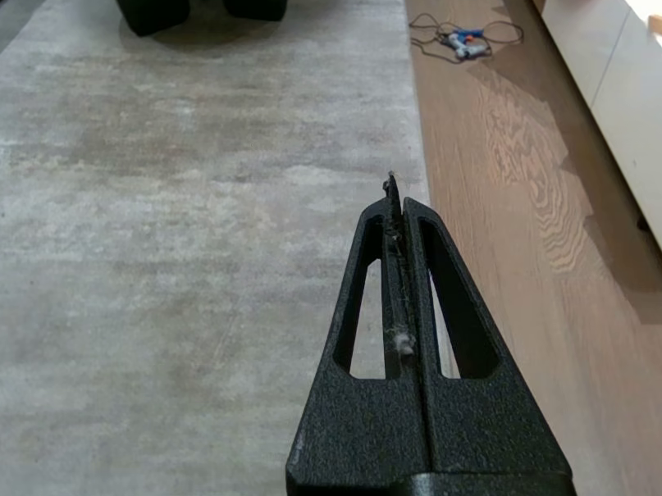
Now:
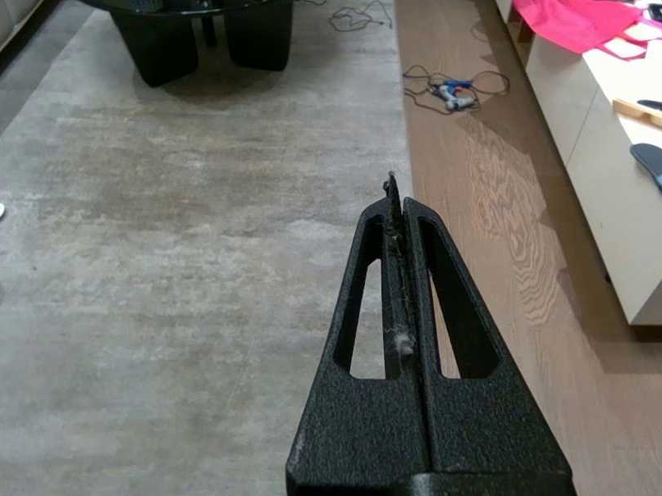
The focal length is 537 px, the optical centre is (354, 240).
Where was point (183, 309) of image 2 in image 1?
[166, 256]
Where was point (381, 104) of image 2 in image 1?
[385, 53]
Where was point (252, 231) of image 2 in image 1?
[245, 177]
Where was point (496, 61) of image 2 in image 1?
[509, 12]
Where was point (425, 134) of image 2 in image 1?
[433, 81]
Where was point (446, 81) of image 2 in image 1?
[456, 30]
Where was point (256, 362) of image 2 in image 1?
[247, 312]
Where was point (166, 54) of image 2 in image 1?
[155, 3]
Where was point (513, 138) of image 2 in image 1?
[529, 86]
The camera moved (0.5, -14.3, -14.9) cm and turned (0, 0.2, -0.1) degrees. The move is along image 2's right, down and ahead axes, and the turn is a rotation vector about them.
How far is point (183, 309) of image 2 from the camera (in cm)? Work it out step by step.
Match in image 1: (166, 256)
Lens distortion: small
With the camera's turn undone = (166, 256) rotated by (0, -0.2, 0.1) degrees = (164, 256)
Parallax in y = 256 - 309 = -53 px
Pixels from centre = 256 - 240 = 16 px
Depth = (focal length * move down - pixels from centre * move ahead) / parallax = (537 * (-14.3) - 16 * (-14.9)) / (-53) = (-7679.1 - (-238.4)) / (-53) = -7440.7 / (-53) = 140.4 cm
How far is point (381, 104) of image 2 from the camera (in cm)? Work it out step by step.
Match in image 1: (385, 53)
Lens distortion: small
With the camera's turn undone = (385, 53) rotated by (0, -0.2, 0.1) degrees = (383, 53)
Parallax in y = 53 - 104 = -51 px
Pixels from centre = 53 - 240 = -187 px
Depth = (focal length * move down - pixels from centre * move ahead) / parallax = (537 * (-14.3) - (-187) * (-14.9)) / (-51) = (-7679.1 - 2786.3) / (-51) = -10465.4 / (-51) = 205.2 cm
